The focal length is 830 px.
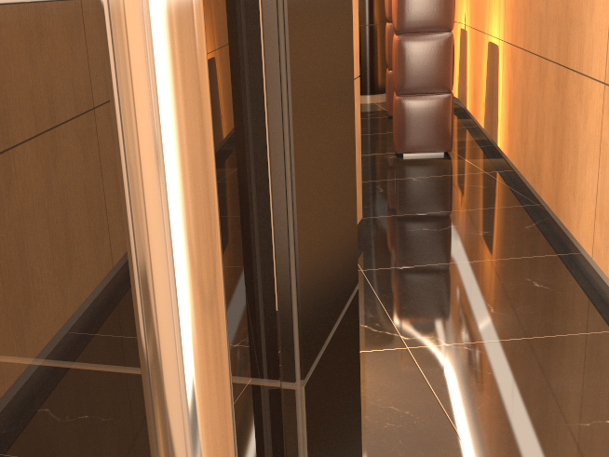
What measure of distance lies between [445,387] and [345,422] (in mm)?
1759

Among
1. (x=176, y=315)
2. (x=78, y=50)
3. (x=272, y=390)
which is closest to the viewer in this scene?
(x=176, y=315)

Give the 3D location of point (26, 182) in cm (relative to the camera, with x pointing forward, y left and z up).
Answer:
(28, 10, 2)

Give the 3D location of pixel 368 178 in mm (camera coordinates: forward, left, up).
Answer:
(6435, -486, 384)

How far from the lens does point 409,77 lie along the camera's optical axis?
6.91 meters

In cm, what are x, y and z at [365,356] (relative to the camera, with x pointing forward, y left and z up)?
(336, -25, -52)

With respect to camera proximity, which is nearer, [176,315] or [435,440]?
[176,315]

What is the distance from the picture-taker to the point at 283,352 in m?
1.09

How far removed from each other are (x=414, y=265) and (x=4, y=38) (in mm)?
4214

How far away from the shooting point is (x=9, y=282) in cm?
26

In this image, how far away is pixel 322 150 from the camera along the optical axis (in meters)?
1.17

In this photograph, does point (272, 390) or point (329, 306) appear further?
point (329, 306)

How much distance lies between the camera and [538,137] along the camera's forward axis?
17.4ft

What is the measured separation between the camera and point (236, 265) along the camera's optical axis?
0.74 meters

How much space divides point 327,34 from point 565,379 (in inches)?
90.6

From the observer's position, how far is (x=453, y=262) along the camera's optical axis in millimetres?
4431

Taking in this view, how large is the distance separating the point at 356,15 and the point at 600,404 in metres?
2.54

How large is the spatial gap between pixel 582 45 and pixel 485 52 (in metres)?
3.31

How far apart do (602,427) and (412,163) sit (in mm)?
4278

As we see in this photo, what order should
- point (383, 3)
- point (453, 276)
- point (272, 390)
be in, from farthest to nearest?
point (383, 3) → point (453, 276) → point (272, 390)

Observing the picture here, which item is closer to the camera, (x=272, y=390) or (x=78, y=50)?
(x=78, y=50)

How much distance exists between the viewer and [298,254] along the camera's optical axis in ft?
3.48

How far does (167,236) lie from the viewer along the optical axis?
0.20 meters
